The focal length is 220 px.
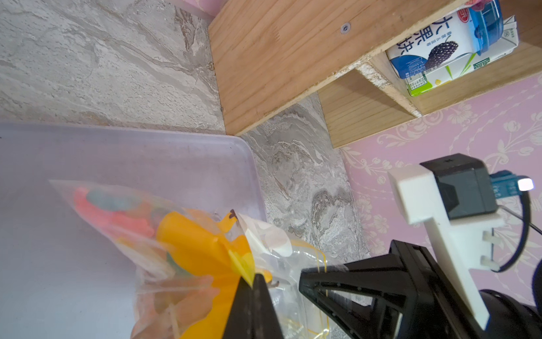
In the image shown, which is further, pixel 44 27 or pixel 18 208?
pixel 44 27

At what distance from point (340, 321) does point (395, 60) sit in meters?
0.335

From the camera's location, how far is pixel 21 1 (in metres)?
0.189

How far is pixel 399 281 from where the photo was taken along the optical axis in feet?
0.540

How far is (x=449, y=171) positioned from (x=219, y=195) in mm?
244

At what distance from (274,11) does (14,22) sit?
27.0cm

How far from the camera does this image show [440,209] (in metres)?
0.145

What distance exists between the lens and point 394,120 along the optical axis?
548 mm

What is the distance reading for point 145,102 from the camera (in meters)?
0.260

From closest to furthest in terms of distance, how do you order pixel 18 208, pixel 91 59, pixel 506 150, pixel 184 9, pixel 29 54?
pixel 18 208 < pixel 29 54 < pixel 91 59 < pixel 184 9 < pixel 506 150

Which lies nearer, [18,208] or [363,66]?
[18,208]

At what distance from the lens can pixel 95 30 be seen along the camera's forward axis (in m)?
0.234

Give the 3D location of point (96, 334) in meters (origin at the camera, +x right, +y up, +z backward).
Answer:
(-0.144, -0.126, -0.175)

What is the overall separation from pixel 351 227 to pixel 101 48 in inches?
23.95

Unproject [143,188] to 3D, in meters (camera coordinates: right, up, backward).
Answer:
(-0.140, -0.019, -0.231)

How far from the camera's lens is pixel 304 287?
0.637ft

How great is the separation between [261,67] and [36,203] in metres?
0.271

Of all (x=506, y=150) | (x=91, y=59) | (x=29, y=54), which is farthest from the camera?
(x=506, y=150)

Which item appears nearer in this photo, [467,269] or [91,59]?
[467,269]

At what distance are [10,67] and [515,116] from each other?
82.8 centimetres

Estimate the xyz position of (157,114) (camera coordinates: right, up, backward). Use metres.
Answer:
(-0.145, 0.066, -0.268)

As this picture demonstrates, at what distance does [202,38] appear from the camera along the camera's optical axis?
0.362 meters

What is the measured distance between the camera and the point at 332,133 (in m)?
0.646
